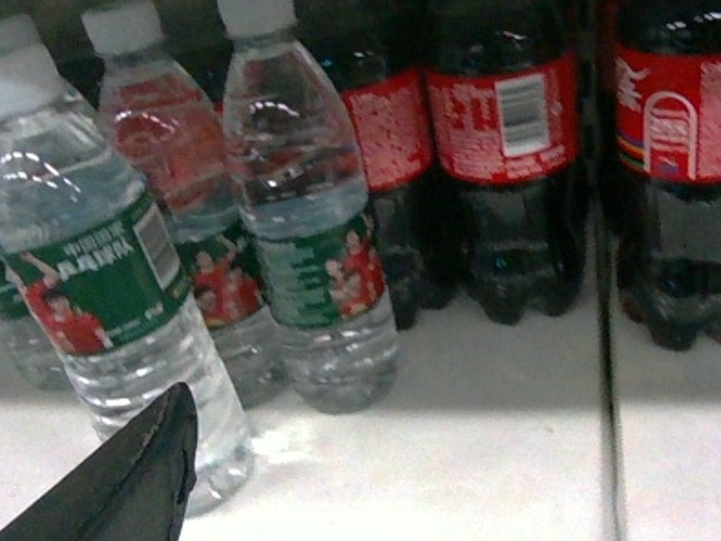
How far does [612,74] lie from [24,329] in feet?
1.205

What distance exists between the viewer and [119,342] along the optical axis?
306 mm

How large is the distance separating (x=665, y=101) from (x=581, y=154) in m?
0.083

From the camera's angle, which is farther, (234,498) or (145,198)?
(234,498)

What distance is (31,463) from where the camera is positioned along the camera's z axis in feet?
1.397

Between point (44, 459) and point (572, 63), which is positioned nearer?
point (572, 63)

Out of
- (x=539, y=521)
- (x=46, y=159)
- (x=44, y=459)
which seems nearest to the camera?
(x=46, y=159)

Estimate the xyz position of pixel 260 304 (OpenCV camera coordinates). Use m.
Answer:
(-0.052, 0.018, 0.394)

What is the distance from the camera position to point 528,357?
41.2 cm

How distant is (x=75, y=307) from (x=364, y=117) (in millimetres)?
164

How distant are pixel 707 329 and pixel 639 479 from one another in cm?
10.0

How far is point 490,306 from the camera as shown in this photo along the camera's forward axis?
0.431 m

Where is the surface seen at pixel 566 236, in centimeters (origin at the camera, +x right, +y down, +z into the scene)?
(11.7, -1.9, 40.5)

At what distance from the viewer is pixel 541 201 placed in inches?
15.07

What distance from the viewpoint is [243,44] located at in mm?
322

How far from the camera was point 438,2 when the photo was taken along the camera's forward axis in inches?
13.97

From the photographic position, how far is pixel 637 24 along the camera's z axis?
31.0cm

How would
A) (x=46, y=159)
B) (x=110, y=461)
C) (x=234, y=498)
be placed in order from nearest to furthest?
(x=110, y=461) → (x=46, y=159) → (x=234, y=498)

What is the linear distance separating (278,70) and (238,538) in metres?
0.217

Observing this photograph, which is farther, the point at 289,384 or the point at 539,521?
the point at 289,384

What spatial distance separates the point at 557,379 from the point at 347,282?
5.14 inches

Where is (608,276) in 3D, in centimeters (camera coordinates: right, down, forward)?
(15.8, 0.4, 45.1)

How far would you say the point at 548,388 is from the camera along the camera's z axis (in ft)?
1.276
